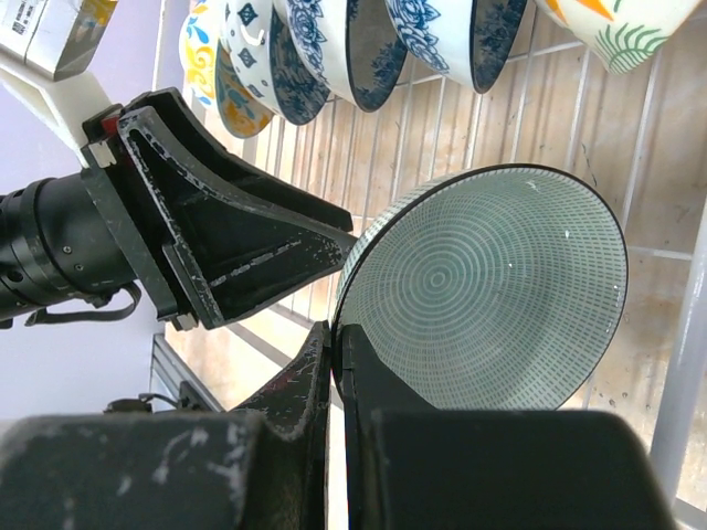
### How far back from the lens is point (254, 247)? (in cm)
20 centimeters

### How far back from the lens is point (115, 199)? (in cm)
17 centimeters

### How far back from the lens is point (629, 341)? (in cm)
21 centimeters

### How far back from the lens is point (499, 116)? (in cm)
26 centimeters

